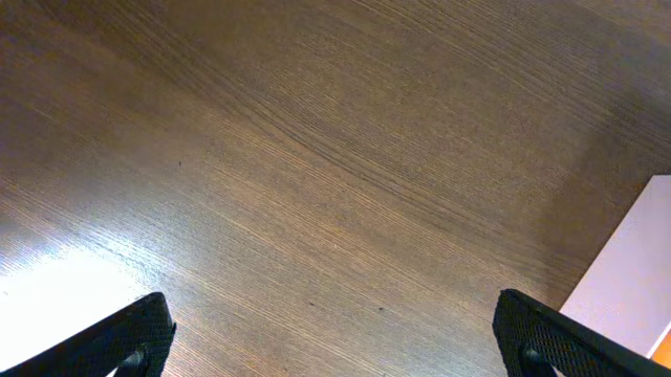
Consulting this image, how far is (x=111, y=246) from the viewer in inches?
14.72

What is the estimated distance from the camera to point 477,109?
0.36 m

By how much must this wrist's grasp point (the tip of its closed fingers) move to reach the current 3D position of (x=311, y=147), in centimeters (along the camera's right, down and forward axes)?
(-2.6, -7.9, 26.9)

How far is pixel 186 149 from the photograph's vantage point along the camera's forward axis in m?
0.37

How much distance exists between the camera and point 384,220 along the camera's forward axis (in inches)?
14.24

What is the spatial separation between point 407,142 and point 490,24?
152mm

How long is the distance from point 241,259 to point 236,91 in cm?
18.1

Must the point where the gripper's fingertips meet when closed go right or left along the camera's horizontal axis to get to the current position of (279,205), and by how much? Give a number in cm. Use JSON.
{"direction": "left", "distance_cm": 6.1}

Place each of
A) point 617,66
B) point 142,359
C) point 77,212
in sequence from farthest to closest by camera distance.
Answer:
point 77,212
point 617,66
point 142,359

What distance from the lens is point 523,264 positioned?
356 mm

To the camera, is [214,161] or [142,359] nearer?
[142,359]

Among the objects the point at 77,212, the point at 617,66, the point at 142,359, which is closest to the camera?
the point at 142,359

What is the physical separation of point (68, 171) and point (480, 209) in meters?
0.45

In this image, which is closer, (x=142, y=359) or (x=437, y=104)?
(x=142, y=359)

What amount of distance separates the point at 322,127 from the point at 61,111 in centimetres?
29.2

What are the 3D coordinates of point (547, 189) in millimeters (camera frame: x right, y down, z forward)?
(221, -1, 354)

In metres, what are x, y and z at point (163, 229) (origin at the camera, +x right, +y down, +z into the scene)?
(-0.191, 0.044, 0.371)

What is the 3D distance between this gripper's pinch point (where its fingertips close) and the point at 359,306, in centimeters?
28.5

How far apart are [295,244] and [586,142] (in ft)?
1.06

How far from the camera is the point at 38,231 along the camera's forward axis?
0.38m

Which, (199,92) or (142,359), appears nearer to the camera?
(142,359)

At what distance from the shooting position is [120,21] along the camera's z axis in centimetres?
37.1

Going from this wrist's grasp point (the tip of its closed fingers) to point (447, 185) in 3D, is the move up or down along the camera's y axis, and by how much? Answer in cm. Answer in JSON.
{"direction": "up", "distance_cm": 3.8}

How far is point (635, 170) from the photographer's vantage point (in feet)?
1.15

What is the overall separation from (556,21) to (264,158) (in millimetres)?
339

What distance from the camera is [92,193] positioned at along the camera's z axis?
37.4 centimetres

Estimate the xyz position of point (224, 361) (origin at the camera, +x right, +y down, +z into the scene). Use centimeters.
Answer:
(-12.3, 18.9, 37.0)
